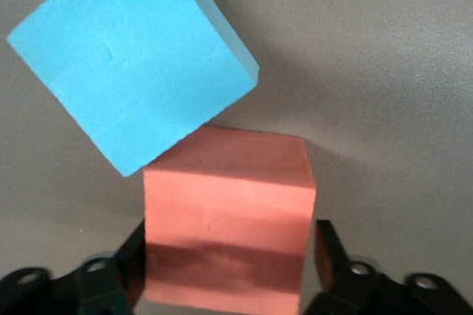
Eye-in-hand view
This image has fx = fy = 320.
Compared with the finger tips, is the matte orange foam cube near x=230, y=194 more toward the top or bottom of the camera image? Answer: top
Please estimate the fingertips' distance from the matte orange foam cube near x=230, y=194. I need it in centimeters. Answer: 6.0 cm
